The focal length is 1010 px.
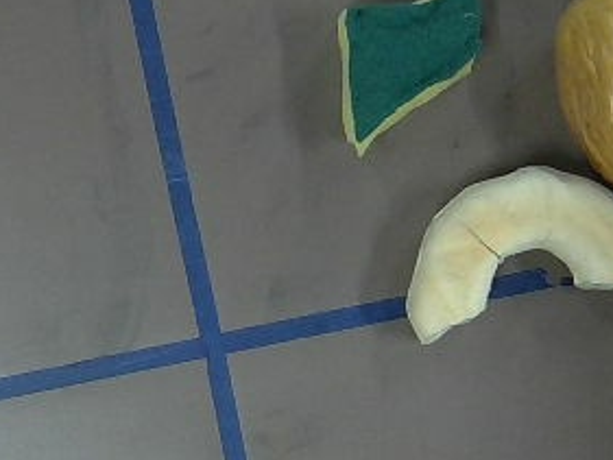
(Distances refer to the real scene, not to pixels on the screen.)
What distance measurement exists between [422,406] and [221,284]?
10.7 cm

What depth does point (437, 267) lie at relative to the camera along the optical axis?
44.0cm

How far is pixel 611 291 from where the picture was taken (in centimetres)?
47.4

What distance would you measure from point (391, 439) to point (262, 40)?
7.43 inches

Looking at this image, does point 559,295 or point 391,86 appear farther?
point 559,295

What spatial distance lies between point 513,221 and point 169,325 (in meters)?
0.16

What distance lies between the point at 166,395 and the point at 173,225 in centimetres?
7.8

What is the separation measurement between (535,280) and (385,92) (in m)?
0.11

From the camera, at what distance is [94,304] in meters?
0.45

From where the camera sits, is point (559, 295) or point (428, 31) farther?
point (559, 295)

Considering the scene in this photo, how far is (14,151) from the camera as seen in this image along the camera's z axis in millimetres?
446

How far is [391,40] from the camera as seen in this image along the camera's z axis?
0.43 meters

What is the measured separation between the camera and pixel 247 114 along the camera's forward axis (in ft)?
1.50

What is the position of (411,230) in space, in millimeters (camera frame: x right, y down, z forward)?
(46, 0, 465)

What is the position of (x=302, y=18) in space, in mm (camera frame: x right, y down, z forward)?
(-3, -92, 458)

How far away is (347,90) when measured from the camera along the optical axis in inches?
17.16

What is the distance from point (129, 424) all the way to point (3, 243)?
100 mm

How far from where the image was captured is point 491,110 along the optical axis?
0.47 meters

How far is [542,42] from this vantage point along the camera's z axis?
469mm

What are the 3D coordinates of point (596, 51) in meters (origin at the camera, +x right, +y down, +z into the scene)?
(0.114, -0.070, 0.429)

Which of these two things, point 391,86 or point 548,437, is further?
point 548,437
